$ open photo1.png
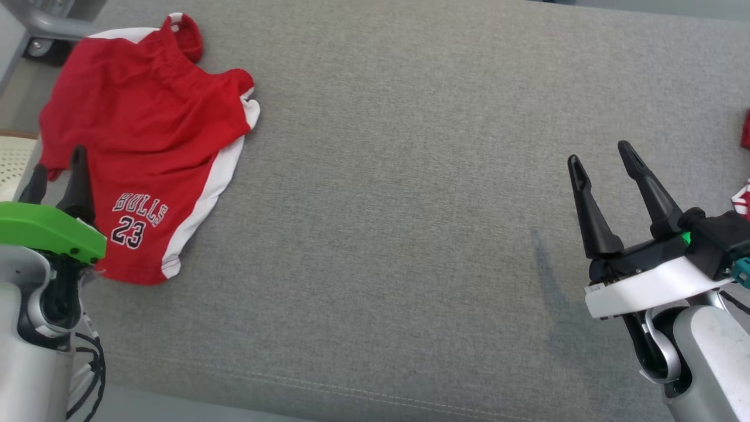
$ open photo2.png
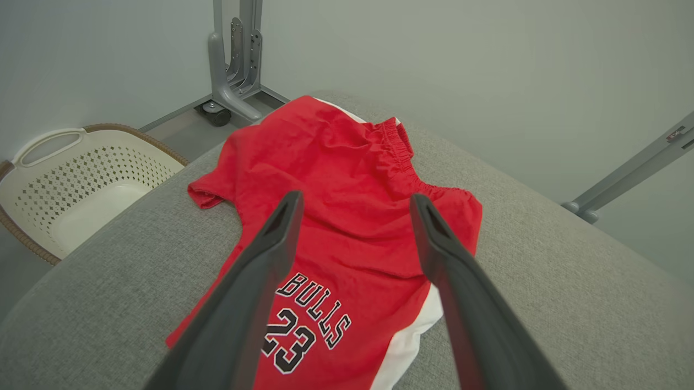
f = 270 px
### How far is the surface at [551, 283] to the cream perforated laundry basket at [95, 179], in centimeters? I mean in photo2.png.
71.5cm

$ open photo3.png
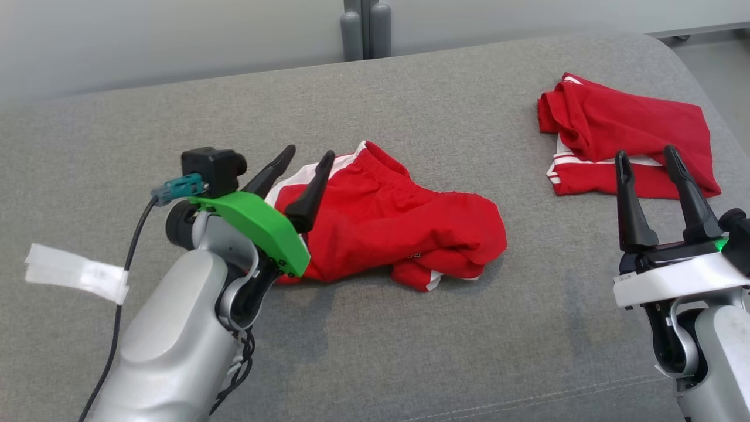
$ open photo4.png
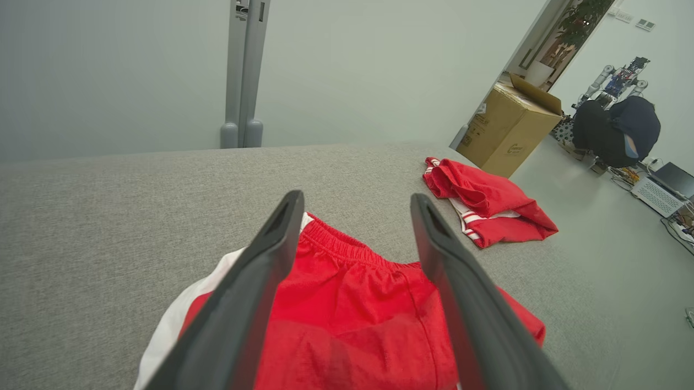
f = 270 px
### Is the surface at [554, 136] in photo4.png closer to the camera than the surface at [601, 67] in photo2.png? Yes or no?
No

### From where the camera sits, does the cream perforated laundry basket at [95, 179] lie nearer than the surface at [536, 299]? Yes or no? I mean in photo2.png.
No

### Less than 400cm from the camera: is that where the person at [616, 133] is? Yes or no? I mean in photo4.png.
Yes

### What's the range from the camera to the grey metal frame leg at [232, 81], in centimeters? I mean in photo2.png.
66.7cm

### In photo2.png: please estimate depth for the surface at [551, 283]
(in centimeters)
26.1cm

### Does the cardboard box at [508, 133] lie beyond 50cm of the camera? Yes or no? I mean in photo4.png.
Yes

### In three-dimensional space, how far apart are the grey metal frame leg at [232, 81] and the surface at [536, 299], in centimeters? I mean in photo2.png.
73.5cm

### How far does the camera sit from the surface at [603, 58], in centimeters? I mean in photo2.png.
43.2cm

